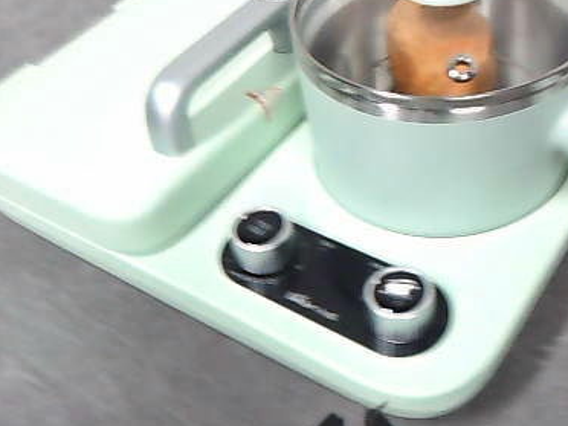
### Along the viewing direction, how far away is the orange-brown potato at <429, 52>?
13.9 inches.

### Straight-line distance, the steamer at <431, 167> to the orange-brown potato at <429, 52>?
2.4 inches.

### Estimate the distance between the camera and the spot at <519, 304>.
13.1 inches.

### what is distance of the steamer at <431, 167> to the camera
13.2 inches.

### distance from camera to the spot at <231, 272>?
14.6 inches.

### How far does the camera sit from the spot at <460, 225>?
14.3 inches.

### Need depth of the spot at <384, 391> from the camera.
12.3 inches.

